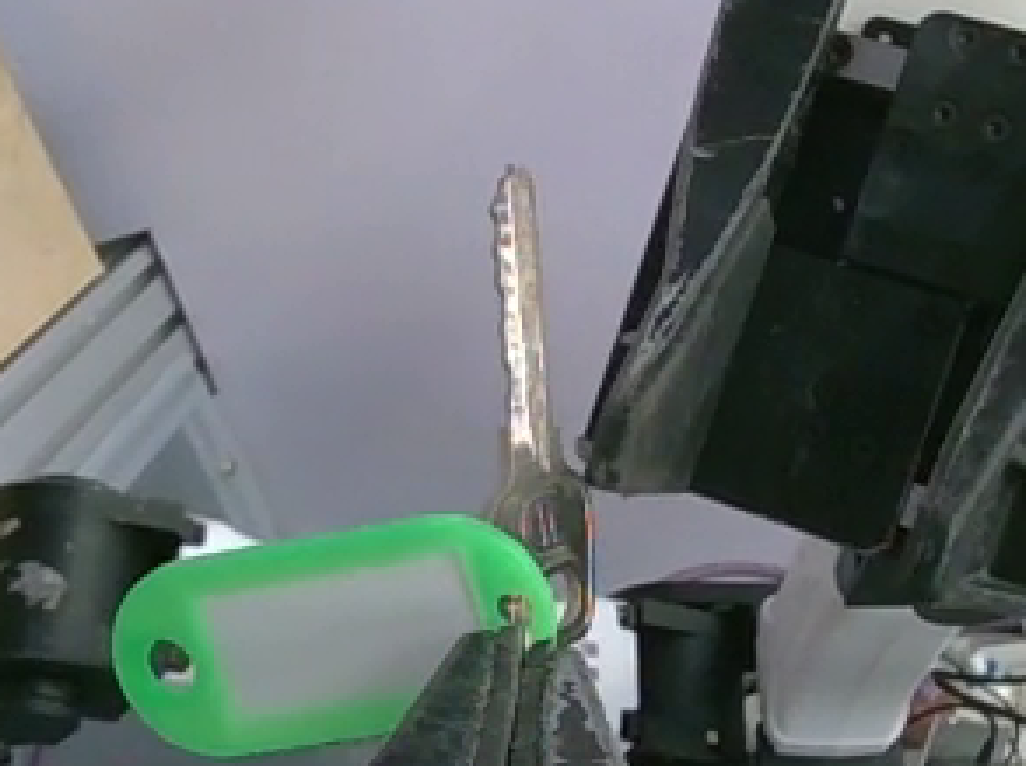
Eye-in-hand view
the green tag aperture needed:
21 millimeters
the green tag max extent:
47 millimeters
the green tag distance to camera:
154 millimeters
